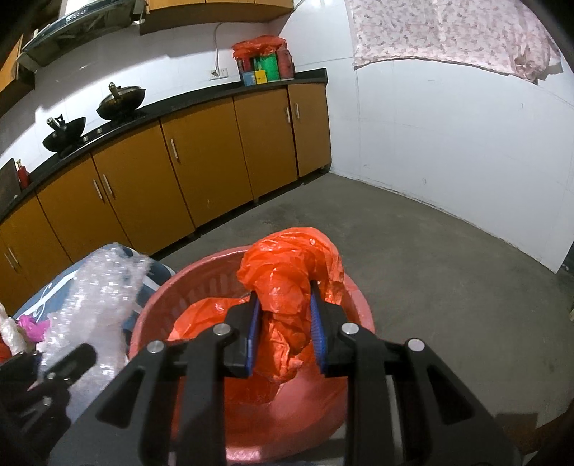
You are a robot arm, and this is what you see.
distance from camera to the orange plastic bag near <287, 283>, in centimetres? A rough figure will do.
The camera is 9 centimetres from the orange plastic bag near <287, 283>.
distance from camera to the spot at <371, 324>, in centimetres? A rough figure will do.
The camera is 19 centimetres from the spot at <371, 324>.
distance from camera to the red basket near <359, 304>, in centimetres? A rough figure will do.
The camera is 22 centimetres from the red basket near <359, 304>.
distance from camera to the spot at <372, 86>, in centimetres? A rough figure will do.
The camera is 108 centimetres from the spot at <372, 86>.
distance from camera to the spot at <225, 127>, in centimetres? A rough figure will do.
The camera is 106 centimetres from the spot at <225, 127>.
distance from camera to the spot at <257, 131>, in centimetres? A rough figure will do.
The camera is 119 centimetres from the spot at <257, 131>.
